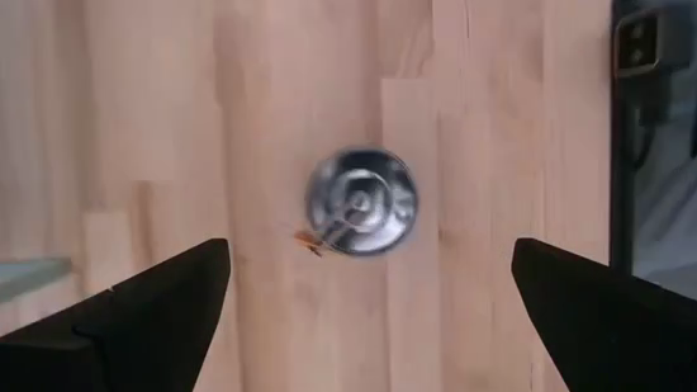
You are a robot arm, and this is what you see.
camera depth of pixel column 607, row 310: 3in.
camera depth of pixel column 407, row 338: 15in.
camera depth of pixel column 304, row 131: 14in.
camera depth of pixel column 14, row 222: 14in.
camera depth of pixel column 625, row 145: 14in.
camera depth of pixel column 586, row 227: 14in.
